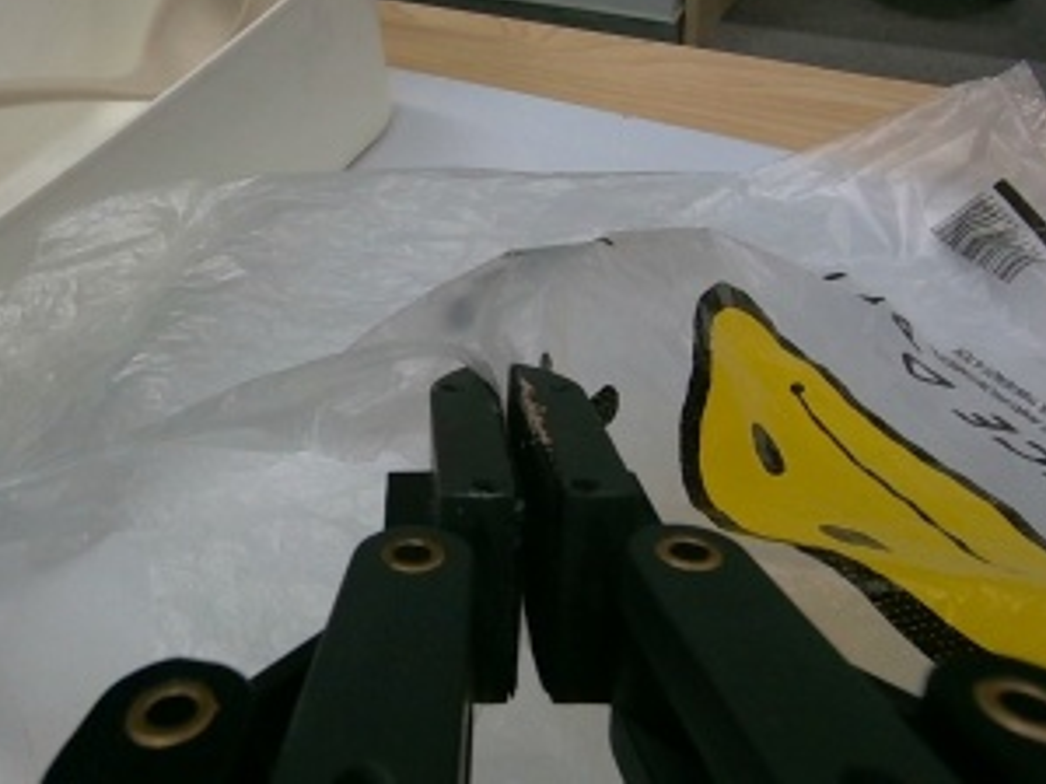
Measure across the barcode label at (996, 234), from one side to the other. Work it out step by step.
Real span ≈ 2.9 cm
Edges: (968, 203), (1025, 265)
Span in the image = sqrt((1025 - 968)^2 + (265 - 203)^2) = 84 px
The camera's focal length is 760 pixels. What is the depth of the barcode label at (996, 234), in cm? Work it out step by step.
Depth = focal length * real span / span in the image = 760 * 2.9 / 84 = 26.2 cm
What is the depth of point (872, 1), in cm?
141.9
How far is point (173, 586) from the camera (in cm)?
24.1
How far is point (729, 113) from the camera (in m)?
0.370
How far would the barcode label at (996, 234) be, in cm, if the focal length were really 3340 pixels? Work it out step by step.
Depth = focal length * real span / span in the image = 3340 * 2.9 / 84 = 115.3 cm
